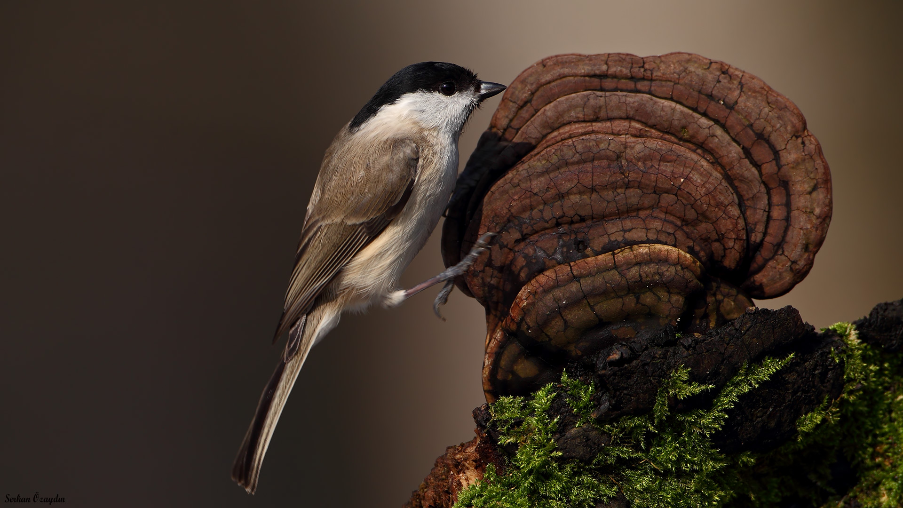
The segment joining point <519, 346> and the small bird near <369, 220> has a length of 54 mm.
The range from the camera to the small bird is 152 mm.
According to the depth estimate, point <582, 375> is 114 mm from the camera.
